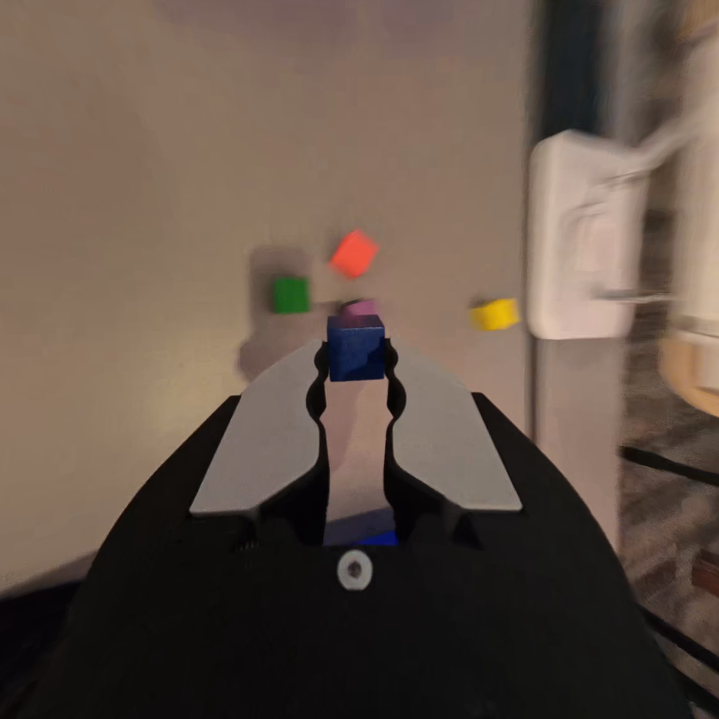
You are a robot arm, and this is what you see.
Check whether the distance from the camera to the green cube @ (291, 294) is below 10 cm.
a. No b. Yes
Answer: a. No
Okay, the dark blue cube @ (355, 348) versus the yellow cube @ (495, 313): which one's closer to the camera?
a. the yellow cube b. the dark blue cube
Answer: b. the dark blue cube
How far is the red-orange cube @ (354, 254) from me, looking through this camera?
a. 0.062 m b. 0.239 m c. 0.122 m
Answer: b. 0.239 m
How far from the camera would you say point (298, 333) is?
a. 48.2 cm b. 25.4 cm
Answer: b. 25.4 cm
